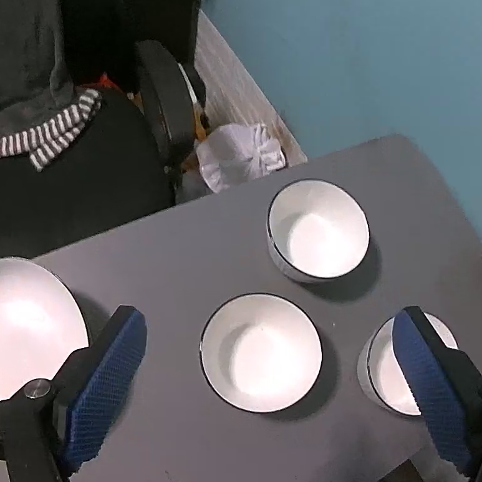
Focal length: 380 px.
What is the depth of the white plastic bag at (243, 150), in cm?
89.7
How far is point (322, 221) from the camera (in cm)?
44.5
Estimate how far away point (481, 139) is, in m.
0.444
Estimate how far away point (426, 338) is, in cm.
9.0
